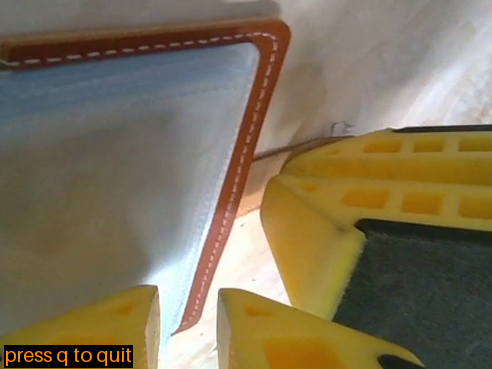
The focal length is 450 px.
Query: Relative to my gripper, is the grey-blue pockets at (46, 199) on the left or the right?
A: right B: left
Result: B
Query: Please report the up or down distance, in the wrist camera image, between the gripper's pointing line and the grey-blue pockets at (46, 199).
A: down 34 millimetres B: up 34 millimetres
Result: B
